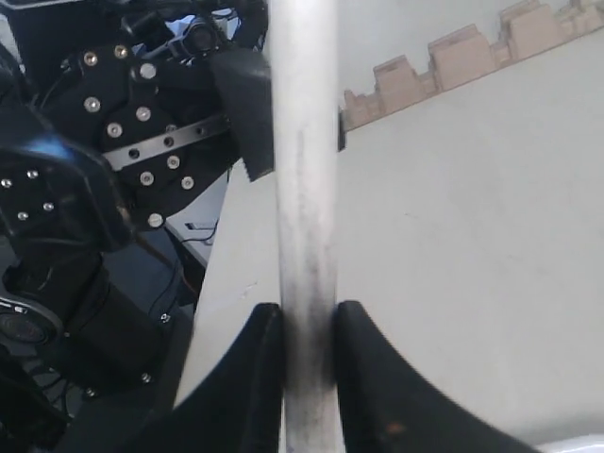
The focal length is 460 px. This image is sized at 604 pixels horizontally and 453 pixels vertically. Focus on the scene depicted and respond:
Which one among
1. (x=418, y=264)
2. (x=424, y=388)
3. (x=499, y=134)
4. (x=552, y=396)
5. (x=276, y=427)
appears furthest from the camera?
(x=499, y=134)

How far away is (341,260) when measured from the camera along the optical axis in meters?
0.50

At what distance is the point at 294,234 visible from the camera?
0.10m

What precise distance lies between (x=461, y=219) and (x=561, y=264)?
10.5cm

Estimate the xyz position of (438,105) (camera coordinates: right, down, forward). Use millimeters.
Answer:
(188, -141, 640)

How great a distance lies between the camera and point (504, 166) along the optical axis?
0.49 m

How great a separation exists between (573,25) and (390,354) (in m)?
0.67

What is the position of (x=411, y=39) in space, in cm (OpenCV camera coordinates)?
(19.3, -29.6, 82.0)

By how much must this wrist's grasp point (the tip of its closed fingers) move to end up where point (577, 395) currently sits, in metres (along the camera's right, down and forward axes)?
(0.178, 0.088, 0.184)

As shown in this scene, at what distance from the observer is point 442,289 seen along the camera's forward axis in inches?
16.31

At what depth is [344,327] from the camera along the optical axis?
0.10 meters

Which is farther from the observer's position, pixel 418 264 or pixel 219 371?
pixel 418 264

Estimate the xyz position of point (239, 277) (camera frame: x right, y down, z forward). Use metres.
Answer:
(-0.074, 0.085, 0.561)

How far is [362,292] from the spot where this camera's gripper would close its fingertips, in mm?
343

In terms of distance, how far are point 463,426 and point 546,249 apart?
1.239 feet

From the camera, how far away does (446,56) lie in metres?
0.64

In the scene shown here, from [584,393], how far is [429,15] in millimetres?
730

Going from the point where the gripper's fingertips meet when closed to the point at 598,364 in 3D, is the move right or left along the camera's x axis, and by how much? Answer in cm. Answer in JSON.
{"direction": "right", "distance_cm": 19.7}

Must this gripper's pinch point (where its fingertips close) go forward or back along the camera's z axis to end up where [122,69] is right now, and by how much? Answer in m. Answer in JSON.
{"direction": "forward", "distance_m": 0.083}

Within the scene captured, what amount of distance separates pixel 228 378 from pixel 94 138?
16.0cm

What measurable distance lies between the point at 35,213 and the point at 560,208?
41.0cm

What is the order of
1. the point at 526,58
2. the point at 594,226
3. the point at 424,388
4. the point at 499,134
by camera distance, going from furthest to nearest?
the point at 526,58 → the point at 499,134 → the point at 594,226 → the point at 424,388

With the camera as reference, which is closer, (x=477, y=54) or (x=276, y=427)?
(x=276, y=427)

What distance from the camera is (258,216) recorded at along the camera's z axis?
64.1cm

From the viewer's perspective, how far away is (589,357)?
1.043 feet

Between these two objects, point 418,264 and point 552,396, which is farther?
point 418,264

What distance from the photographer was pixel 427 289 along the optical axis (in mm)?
422
